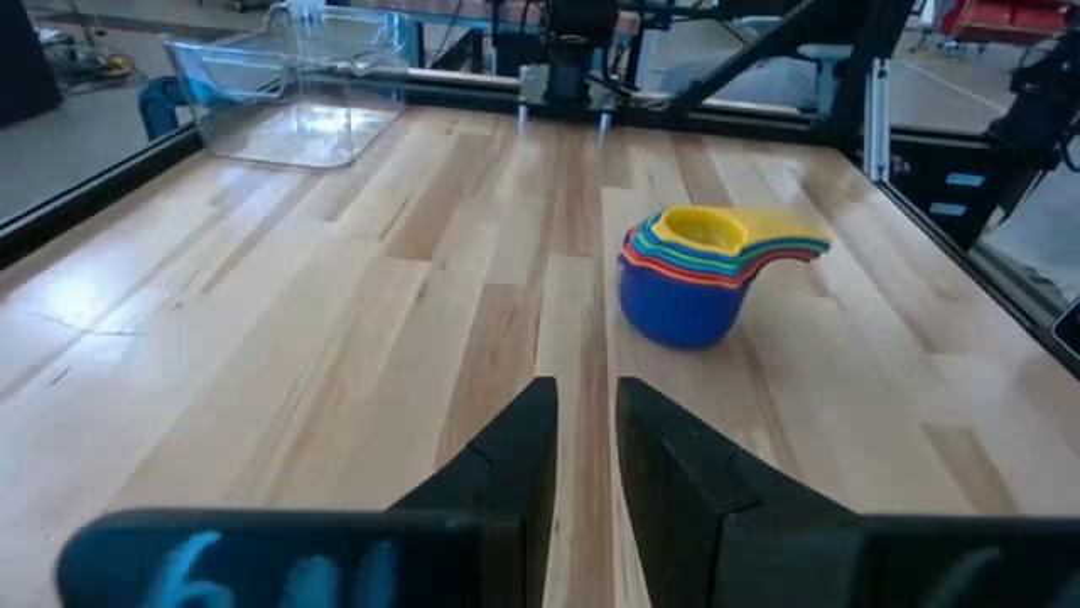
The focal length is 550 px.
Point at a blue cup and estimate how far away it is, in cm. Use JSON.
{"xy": [684, 313], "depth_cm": 33.3}
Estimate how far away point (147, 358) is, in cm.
31.1
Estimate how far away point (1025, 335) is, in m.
0.400
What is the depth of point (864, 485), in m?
0.278
